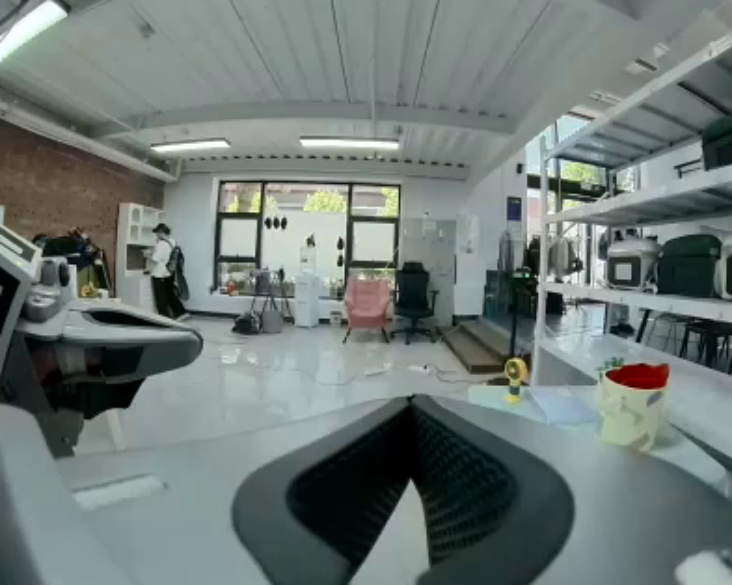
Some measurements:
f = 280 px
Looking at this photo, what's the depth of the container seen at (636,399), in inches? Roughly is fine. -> 19in
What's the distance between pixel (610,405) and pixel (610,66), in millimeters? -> 2333mm
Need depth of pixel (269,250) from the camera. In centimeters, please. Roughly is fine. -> 510cm
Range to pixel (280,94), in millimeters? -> 2651mm
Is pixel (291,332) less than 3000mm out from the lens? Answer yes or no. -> no
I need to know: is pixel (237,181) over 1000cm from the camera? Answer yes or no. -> no
